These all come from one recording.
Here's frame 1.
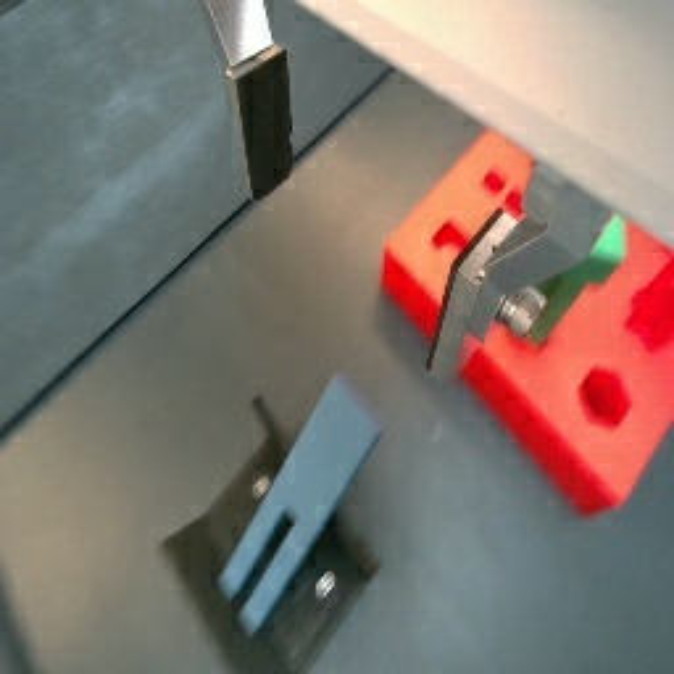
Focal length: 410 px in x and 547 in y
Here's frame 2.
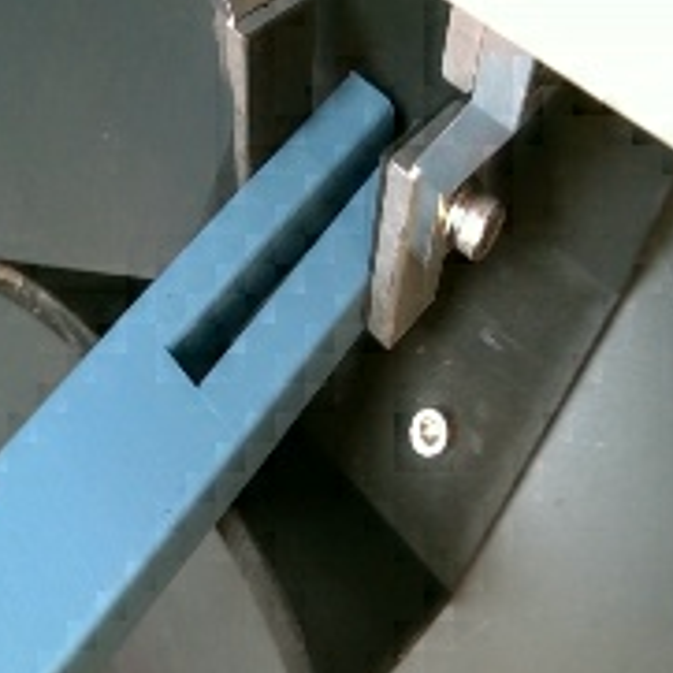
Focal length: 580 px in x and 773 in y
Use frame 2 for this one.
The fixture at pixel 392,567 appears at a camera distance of 0.149 m.
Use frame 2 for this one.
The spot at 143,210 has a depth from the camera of 0.224 m.
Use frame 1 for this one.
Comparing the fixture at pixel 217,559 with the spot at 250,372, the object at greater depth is the spot at 250,372.
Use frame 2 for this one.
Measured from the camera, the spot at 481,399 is 0.154 m away.
